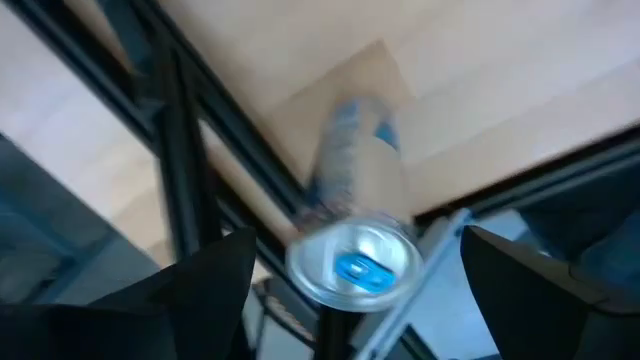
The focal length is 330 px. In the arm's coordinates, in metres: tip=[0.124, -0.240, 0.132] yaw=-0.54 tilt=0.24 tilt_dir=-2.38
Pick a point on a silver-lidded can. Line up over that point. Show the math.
Silver-lidded can: pixel (352, 261)
Spot straight below the gripper: (350, 138)
Error right in the image ≈ 0.001 m
Error up in the image ≈ -0.027 m
Image right, in the arm's axes = (cos(yaw), sin(yaw)) = (cos(-0.54), sin(-0.54)) = (0.858, -0.514)
Image up, in the arm's axes = (-sin(yaw), cos(yaw)) = (0.514, 0.858)
Move = error right · image right + error up · image up = 0.001 · (0.858, -0.514) + (-0.027) · (0.514, 0.858) = (-0.013, -0.024) m
Goal = tip + move = (0.124, -0.240) + (-0.013, -0.024) = (0.111, -0.264) m
Length of the move = √((-0.013)² + (-0.024)²) = 0.027 m
Lined up already (within 0.02 m)? 0.027 ≥ 0.02, so no
